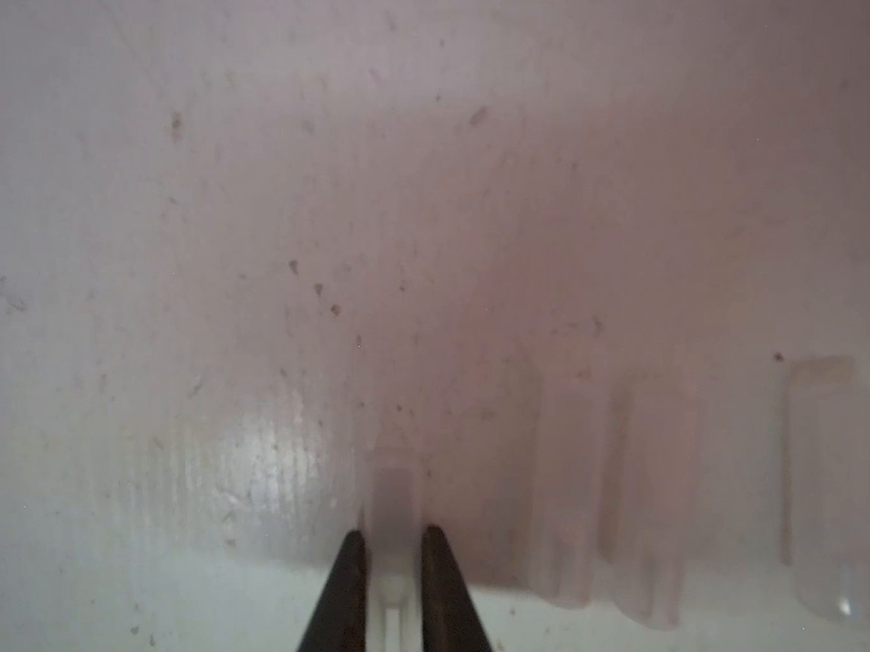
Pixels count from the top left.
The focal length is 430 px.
distance, fingertips to the translucent protective cap near (394, 508) (millimeters) ... 10
